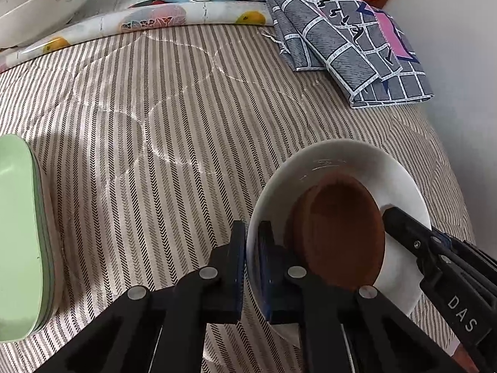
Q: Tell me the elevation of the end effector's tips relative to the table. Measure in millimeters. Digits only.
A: 26
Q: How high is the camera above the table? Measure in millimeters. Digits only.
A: 155
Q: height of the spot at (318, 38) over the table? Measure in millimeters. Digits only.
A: 50
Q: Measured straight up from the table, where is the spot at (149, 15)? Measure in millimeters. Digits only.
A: 23
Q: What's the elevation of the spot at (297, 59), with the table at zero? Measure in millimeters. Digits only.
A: 16
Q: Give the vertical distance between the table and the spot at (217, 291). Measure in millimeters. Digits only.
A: 72
